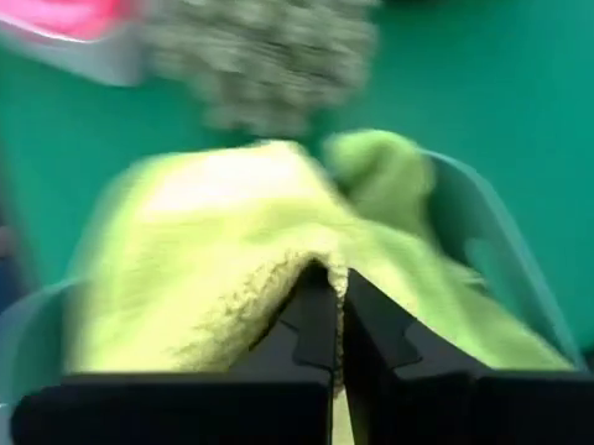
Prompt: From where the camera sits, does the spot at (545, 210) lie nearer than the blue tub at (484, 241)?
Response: no

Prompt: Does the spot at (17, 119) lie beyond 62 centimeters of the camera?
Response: no

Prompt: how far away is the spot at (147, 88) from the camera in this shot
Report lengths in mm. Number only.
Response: 357

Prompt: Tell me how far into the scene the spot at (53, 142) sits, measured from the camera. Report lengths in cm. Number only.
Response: 35.0

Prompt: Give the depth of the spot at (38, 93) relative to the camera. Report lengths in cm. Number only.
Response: 35.7

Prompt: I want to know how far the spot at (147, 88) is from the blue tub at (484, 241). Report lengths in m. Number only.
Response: 0.301

